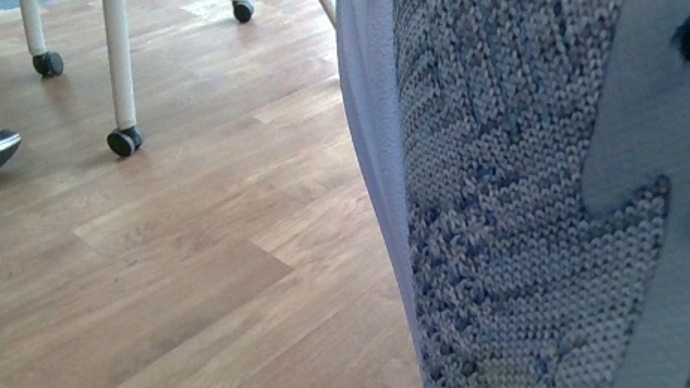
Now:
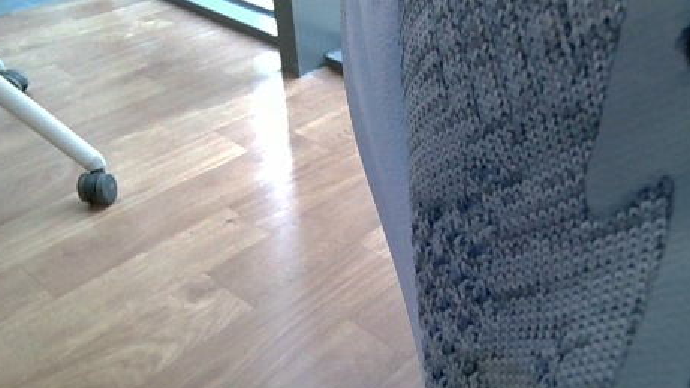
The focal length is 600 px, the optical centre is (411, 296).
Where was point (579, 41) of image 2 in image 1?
moved
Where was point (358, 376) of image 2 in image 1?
[361, 374]
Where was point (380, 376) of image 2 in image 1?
[384, 374]
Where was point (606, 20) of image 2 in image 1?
moved
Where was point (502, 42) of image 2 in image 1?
moved
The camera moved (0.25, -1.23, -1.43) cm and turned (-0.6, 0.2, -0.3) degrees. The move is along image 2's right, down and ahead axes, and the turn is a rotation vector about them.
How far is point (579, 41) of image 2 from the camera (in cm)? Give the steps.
Same point in image 1: it moved, so can't triangulate
Estimated depth ≈ 6.5 cm
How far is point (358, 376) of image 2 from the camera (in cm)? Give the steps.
Same point in image 1: (361, 374)
Lens distortion: small
Corrected for the turn = (361, 374) rotated by (0.6, -0.2, 0.3) degrees = (359, 367)
Disparity in y = 367 − 376 = -9 px, too small to triangulate
Estimated depth ≈ 73.7 cm
